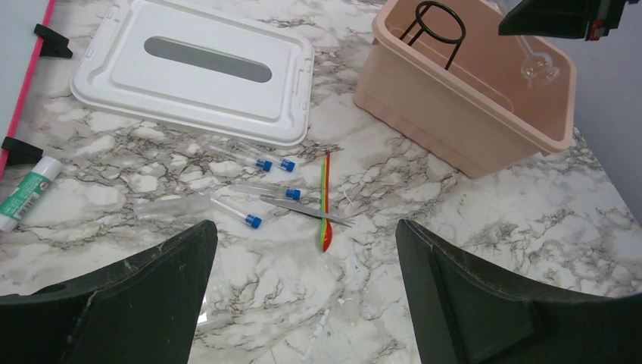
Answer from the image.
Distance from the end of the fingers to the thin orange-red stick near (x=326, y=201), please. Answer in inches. 11.1 inches
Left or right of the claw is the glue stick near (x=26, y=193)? left
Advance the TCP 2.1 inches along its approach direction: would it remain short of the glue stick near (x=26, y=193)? yes
